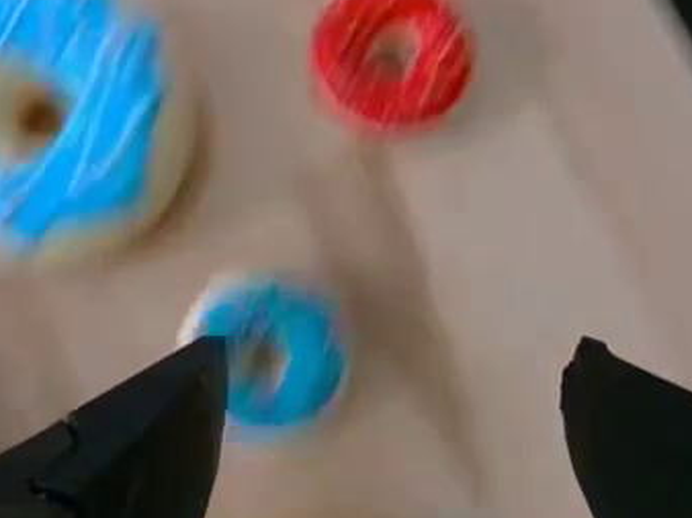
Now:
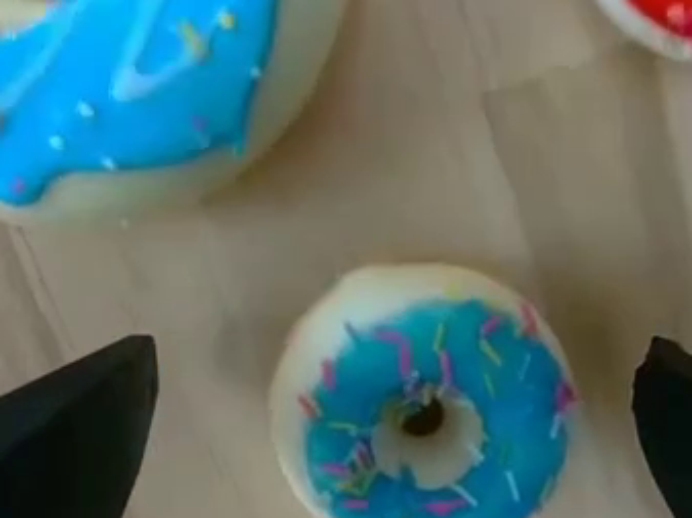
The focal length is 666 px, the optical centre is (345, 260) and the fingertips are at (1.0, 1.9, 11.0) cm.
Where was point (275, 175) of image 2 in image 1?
[165, 240]
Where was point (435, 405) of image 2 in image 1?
[263, 345]
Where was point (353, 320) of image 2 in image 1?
[205, 301]
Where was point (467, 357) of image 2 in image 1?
[276, 314]
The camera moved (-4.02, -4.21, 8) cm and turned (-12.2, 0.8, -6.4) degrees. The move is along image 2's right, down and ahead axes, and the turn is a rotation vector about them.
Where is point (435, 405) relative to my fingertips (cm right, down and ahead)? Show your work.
Same point in image 1: (263, 345)
Lens distortion: small
Without the rotation = (263, 345) rotated by (12.2, -0.8, 6.4) degrees = (253, 193)
Shift in y = 193 - 405 = -212 px
Pixels from centre = 193 - 260 = -67 px
Depth = (focal length · move down - pixels from centre · move ahead) / shift = (666 · (-4.21) - (-67) · 8) / (-212) = (-2803.86 - (-536)) / (-212) = -2267.86 / (-212) = 10.7 cm
Right of the camera = (x - centre x) · depth / focal length = (435 - 345) · 10.7 / 666 = 1.4 cm
Down from the camera = (y - centre y) · depth / focal length = (405 - 260) · 10.7 / 666 = 2.3 cm
From the fingertips = (right, down, depth) - fingertips = (1.4, 2.3, 10.7) - (1.0, 1.9, 11.0) = (0.4, 0.4, -0.3) cm
Would the fingertips close on that exact spot? yes
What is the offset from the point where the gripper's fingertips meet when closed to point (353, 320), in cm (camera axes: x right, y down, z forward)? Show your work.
Same point in image 1: (205, 301)
Lens distortion: small
Without the rotation = (205, 301) rotated by (12.2, -0.8, 6.4) degrees = (198, 142)
Shift in y = 142 - 320 = -178 px
Pixels from centre = 142 - 260 = -118 px
Depth = (focal length · move down - pixels from centre · move ahead) / shift = (666 · (-4.21) - (-118) · 8) / (-178) = (-2803.86 - (-944)) / (-178) = -1859.86 / (-178) = 10.4 cm
Right of the camera = (x - centre x) · depth / focal length = (353 - 345) · 10.4 / 666 = 0.1 cm
Down from the camera = (y - centre y) · depth / focal length = (320 - 260) · 10.4 / 666 = 0.9 cm
From the fingertips = (right, down, depth) - fingertips = (0.1, 0.9, 10.4) - (1.0, 1.9, 11.0) = (-0.9, -1.0, -0.6) cm
Would the fingertips close on that exact spot? maybe
